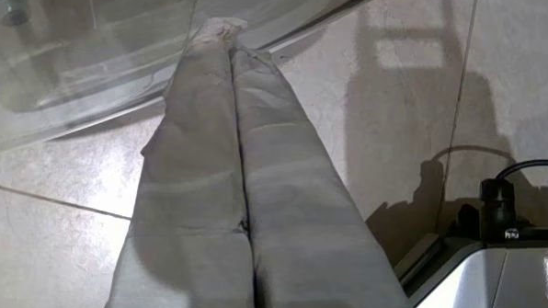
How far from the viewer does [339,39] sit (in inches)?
29.57

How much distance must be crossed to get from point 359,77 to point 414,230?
7.57 inches

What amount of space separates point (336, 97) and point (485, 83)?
188mm

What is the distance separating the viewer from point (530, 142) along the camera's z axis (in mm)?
788

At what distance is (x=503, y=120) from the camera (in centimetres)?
78.4

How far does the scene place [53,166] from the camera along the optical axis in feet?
2.243

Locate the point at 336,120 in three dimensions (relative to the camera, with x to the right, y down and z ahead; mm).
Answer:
(71, -41, 747)

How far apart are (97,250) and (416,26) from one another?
475 millimetres

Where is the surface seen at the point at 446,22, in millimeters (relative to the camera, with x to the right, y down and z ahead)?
(211, -165, 776)

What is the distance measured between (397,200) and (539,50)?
0.263 m

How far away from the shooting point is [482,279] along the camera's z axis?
1.710 ft

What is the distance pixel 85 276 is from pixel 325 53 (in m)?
0.392

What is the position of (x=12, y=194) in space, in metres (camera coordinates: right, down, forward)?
(-0.308, 0.050, 0.674)

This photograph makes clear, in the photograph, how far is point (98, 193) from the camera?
693mm

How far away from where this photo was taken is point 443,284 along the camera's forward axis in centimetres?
52.0

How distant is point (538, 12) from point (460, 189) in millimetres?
247

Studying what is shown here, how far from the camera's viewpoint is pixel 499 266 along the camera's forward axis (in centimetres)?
52.2

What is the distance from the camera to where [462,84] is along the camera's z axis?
0.776 m
